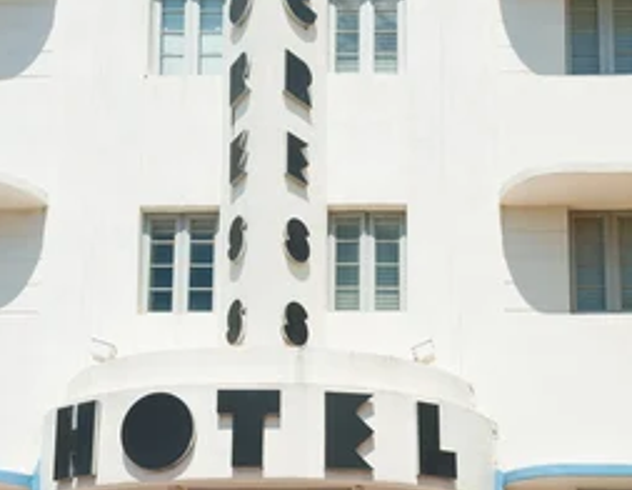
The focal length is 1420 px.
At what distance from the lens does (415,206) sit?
759 inches

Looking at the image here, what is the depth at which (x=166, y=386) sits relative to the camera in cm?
1626

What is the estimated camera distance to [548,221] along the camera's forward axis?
63.3 feet

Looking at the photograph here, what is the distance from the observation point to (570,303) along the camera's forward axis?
1907cm

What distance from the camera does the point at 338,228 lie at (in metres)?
19.5

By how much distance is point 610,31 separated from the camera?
66.2 ft

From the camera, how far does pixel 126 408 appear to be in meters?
16.3

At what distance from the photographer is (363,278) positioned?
19.2m
